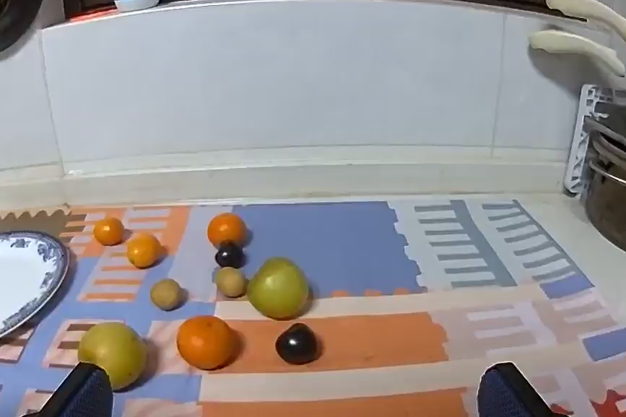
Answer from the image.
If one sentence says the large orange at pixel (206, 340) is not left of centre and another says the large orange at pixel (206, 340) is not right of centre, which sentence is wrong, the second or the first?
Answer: The first.
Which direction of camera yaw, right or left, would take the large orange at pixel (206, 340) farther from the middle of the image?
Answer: Right.
